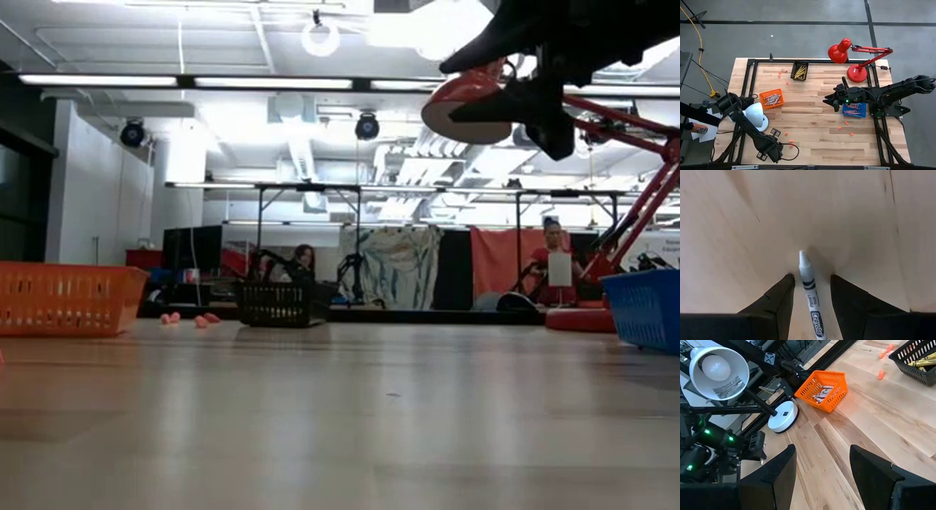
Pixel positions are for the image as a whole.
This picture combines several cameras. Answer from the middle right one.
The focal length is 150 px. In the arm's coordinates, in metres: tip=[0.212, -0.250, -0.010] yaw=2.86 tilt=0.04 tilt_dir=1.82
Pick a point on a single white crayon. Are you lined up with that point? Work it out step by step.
Single white crayon: pixel (809, 293)
Spot straight below the gripper: (813, 282)
Offset right in the picture ≈ -0.003 m
Offset up in the picture ≈ -0.005 m
Picture right, in the arm's axes = (cos(yaw), sin(yaw)) = (cos(2.86), sin(2.86)) = (-0.961, 0.278)
Picture up, in the arm's axes = (-sin(yaw), cos(yaw)) = (-0.278, -0.961)
Move = offset right · picture right + offset up · picture up = -0.003 · (-0.961, 0.278) + (-0.005) · (-0.278, -0.961) = (0.004, 0.004) m
Goal = tip + move = (0.212, -0.250) + (0.004, 0.004) = (0.216, -0.246) m
Distance to move = √(0.004² + 0.004²) = 0.006 m
Lined up (within 0.02 m)? 0.006 < 0.02, so yes
